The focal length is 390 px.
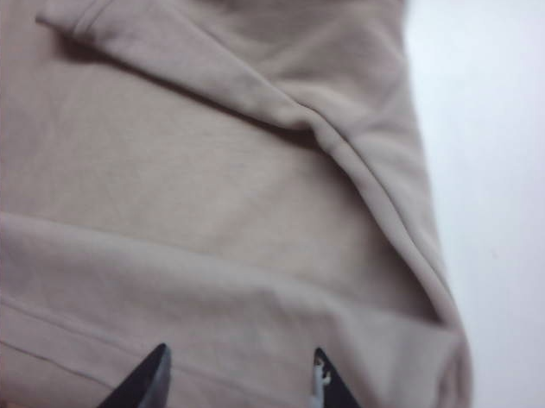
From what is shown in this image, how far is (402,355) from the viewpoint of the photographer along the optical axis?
151mm

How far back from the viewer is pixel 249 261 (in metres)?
0.184

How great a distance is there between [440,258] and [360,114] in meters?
0.069

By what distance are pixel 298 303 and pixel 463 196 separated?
0.265ft

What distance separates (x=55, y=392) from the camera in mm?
211

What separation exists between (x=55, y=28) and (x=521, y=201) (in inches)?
9.87

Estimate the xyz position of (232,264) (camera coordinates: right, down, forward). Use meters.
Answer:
(-0.019, 0.029, 0.187)

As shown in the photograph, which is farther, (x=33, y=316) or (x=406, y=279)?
(x=33, y=316)

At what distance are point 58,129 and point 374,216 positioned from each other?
0.190 metres

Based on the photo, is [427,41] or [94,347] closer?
[427,41]

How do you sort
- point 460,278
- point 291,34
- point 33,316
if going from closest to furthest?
point 460,278, point 291,34, point 33,316

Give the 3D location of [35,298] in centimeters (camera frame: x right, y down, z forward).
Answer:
(-13.6, 5.5, 22.8)

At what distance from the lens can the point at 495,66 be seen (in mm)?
155

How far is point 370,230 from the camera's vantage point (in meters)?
0.167

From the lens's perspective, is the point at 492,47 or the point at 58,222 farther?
the point at 58,222

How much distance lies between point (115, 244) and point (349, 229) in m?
0.126

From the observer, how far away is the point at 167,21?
210 millimetres

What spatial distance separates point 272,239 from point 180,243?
0.050m

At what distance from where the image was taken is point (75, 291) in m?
0.219

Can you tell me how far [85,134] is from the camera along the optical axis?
0.227 meters

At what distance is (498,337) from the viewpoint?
0.146 metres

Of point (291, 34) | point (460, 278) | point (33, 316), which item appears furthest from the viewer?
point (33, 316)

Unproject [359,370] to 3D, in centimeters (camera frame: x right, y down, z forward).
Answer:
(3.4, 6.6, 15.5)
